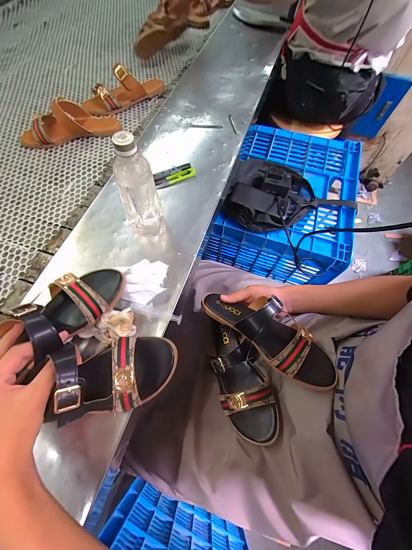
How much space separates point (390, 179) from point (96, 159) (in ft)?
5.770

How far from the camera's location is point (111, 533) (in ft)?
1.675

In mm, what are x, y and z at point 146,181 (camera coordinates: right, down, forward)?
(-94, -147, 350)

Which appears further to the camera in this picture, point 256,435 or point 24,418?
point 256,435

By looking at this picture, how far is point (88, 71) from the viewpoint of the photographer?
0.739 meters

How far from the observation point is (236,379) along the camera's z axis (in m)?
0.476

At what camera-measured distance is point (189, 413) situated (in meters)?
0.424

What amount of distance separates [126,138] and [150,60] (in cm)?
72.5

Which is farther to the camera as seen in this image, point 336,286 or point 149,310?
point 336,286

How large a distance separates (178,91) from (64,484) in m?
0.861

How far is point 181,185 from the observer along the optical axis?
0.497m

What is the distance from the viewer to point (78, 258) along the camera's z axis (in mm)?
412

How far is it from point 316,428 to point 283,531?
6.72 inches

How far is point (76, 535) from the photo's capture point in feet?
0.718

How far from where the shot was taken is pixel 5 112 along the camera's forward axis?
636 millimetres

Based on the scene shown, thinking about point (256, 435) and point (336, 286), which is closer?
point (256, 435)

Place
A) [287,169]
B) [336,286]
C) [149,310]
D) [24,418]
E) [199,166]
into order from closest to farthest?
1. [24,418]
2. [149,310]
3. [336,286]
4. [199,166]
5. [287,169]

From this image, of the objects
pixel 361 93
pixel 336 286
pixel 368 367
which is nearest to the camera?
pixel 368 367

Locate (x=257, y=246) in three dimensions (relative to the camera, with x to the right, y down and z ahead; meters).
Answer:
(0.142, -0.079, 0.615)

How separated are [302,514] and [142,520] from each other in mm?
537

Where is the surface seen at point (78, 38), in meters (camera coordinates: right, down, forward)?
(-0.475, -0.881, 0.831)

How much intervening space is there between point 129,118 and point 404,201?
179.7 cm

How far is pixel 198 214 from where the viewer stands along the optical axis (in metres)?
0.469
